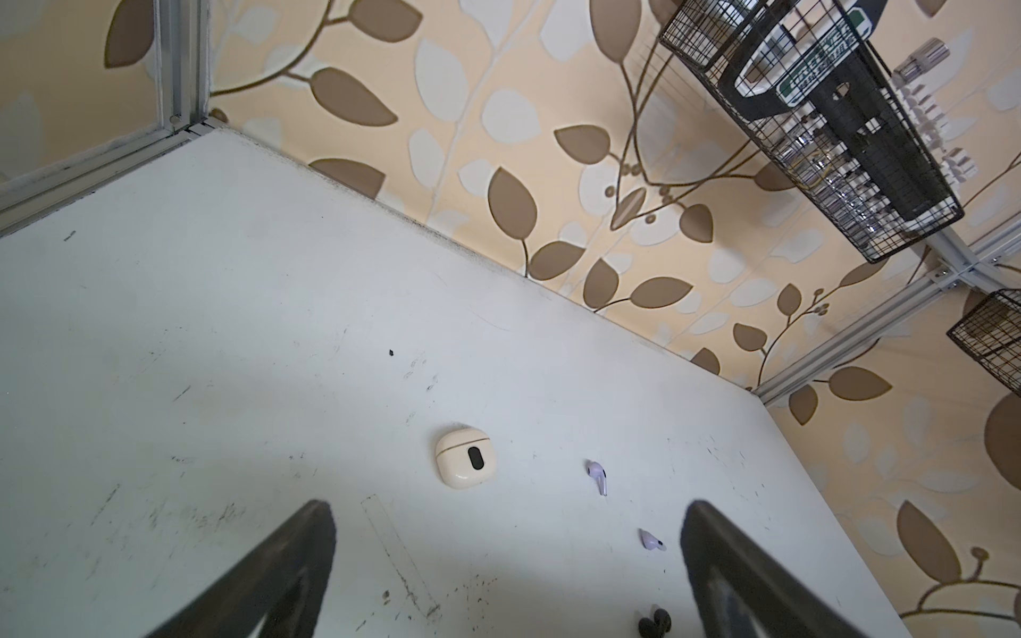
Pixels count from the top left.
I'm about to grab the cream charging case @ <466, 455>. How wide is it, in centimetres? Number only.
5.1
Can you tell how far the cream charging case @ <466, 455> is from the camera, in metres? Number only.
0.301
